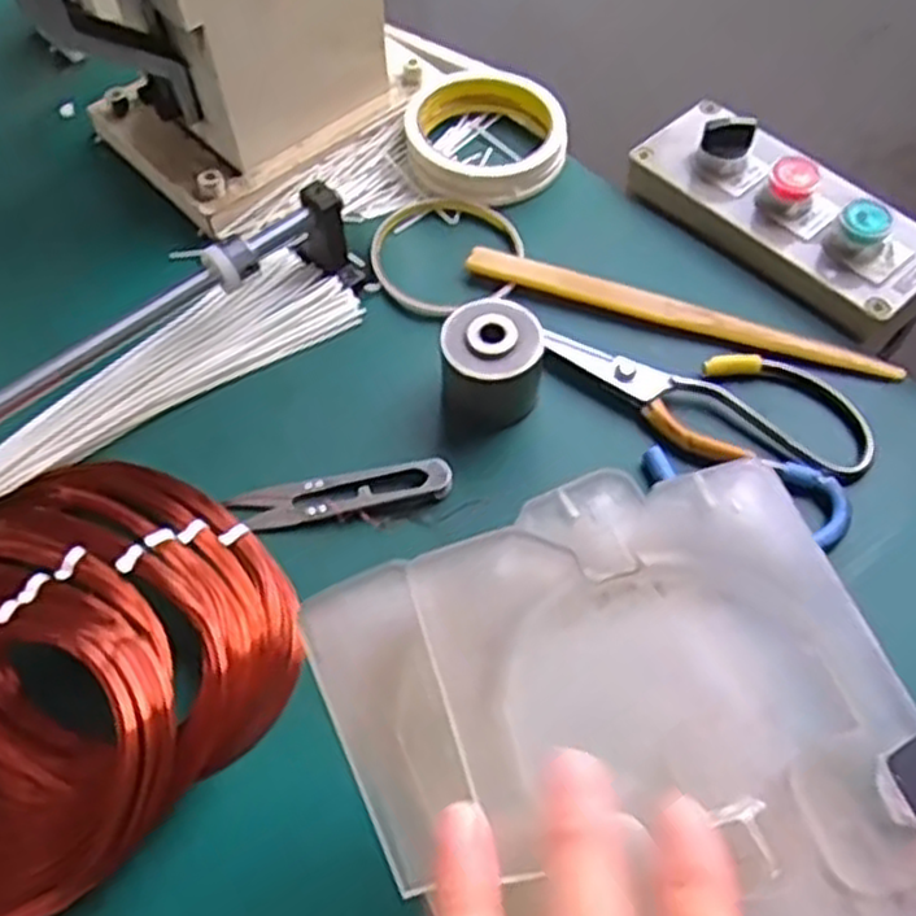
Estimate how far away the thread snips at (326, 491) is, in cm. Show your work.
Endpoints: (239, 515), (452, 474)
Physical span ≈ 9.9 cm
Span in the image = √((452 - 239)² + (515 - 474)²) = 217 px
Focal length ≈ 910 px
Distance = focal length × physical span / span in the image = 910 × 9.9 / 217 = 41.5 cm
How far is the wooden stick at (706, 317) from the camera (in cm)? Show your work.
Endpoints: (469, 257), (905, 378)
Physical span ≈ 23.3 cm
Span in the image = √((905 - 469)² + (378 - 257)²) = 452 px
Distance = focal length × physical span / span in the image = 910 × 23.3 / 452 = 46.9 cm
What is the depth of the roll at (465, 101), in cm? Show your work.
Endpoints: (404, 137), (567, 137)
Physical span ≈ 9.5 cm
Span in the image = 567 - 404 = 163 px
Distance = focal length × physical span / span in the image = 910 × 9.5 / 163 = 53.0 cm
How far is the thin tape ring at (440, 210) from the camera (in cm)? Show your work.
Endpoints: (368, 255), (525, 255)
Physical span ≈ 8.5 cm
Span in the image = 525 - 368 = 157 px
Distance = focal length × physical span / span in the image = 910 × 8.5 / 157 = 49.3 cm
